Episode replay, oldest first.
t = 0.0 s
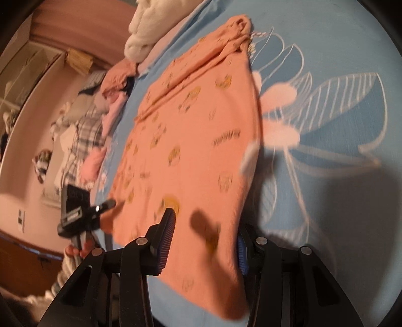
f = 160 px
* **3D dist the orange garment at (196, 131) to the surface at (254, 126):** 0.064 m
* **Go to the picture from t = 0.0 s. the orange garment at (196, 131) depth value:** 0.144 m
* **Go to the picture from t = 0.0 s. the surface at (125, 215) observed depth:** 0.215 m
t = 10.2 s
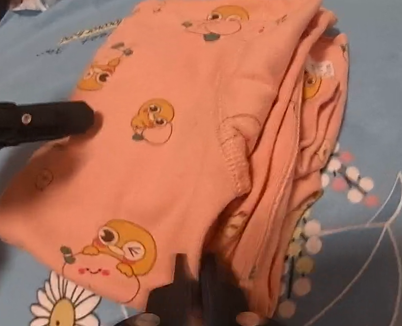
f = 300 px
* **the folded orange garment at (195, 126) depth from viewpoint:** 0.148 m
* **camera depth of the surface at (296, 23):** 0.150 m
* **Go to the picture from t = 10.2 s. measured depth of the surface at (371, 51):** 0.171 m
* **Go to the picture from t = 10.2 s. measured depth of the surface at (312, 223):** 0.124 m
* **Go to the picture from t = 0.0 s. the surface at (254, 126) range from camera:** 0.095 m
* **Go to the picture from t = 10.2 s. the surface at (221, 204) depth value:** 0.117 m
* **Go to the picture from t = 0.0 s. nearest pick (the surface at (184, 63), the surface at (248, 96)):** the surface at (248, 96)
